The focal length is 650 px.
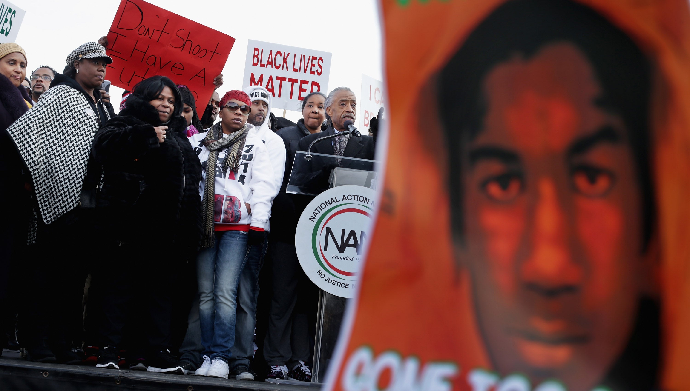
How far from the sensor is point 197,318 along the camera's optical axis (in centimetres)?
423

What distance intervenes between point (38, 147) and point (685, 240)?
3587 millimetres

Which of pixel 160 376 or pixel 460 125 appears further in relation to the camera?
pixel 160 376

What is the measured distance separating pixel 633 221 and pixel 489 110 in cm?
38

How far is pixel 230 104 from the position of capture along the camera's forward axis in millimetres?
4555

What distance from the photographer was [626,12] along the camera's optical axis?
1438 mm

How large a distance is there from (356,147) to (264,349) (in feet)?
4.90

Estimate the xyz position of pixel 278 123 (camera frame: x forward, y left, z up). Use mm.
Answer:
(6363, 651, 704)

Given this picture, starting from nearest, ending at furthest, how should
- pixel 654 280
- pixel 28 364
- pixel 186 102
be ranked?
pixel 654 280, pixel 28 364, pixel 186 102

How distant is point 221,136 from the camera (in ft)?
15.0

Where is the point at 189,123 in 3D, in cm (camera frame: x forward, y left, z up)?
(525, 125, 59)

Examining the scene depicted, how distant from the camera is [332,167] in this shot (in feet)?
13.4

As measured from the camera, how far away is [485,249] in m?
1.37

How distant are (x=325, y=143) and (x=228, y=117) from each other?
2.30 ft

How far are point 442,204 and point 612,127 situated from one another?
0.41 meters

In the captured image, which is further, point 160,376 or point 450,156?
point 160,376

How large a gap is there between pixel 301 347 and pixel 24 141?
2.15 metres

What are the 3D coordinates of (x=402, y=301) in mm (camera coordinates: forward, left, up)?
(1332, -118, -218)

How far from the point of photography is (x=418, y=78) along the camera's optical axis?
141 cm

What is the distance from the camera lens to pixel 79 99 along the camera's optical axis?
4051 mm

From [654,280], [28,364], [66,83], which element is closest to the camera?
[654,280]

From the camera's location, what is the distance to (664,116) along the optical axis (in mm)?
1414

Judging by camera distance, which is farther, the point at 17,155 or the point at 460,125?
the point at 17,155
